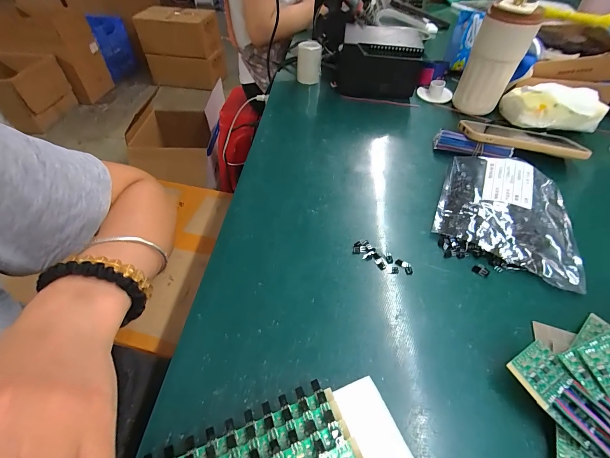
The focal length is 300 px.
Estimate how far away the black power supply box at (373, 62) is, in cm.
57.6
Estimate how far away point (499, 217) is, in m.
0.322
